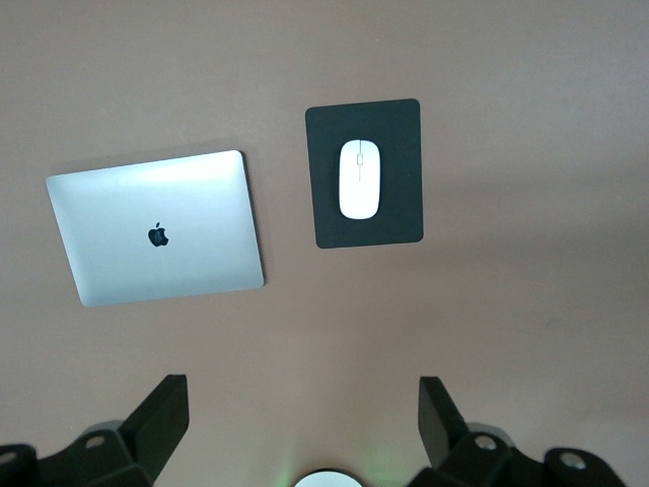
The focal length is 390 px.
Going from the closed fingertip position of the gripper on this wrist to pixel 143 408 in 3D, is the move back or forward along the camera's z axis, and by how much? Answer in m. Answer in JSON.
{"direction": "back", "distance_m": 0.041}

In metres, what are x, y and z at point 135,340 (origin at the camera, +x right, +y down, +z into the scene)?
(-0.323, 0.155, 0.657)

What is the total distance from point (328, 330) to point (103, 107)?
0.478 m

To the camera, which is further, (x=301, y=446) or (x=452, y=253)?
(x=301, y=446)

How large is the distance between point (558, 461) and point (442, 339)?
0.570 m

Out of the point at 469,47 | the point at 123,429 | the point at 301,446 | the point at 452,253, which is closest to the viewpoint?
the point at 123,429

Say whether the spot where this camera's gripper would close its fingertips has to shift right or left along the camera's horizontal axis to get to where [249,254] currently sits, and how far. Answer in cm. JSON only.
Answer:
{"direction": "left", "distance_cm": 11.0}

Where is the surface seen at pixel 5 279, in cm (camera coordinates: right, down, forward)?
(-52.6, 5.2, 63.6)

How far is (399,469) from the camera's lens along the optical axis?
706 millimetres

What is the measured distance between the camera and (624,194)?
579mm

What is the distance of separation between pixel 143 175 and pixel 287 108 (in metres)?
0.237

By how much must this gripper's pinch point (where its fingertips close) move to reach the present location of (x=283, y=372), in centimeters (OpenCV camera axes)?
(-6.5, 14.9, 50.1)

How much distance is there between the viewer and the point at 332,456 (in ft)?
2.305

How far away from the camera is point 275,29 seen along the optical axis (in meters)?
0.539

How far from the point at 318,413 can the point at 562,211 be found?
20.15 inches

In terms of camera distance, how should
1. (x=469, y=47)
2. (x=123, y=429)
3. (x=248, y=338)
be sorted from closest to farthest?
(x=123, y=429)
(x=469, y=47)
(x=248, y=338)

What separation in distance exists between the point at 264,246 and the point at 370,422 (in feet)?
1.183

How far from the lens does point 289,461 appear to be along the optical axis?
707mm

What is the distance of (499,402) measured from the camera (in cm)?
66.6

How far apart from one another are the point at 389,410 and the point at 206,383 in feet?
1.049

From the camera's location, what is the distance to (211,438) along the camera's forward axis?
0.700m

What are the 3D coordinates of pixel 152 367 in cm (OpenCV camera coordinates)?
(-30.0, 20.5, 66.8)

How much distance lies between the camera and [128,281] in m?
0.625

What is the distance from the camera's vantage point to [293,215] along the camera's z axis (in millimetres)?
600

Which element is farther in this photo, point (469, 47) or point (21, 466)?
point (469, 47)

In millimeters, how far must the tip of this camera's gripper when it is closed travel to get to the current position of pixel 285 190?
456

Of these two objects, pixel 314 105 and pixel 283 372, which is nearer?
pixel 314 105
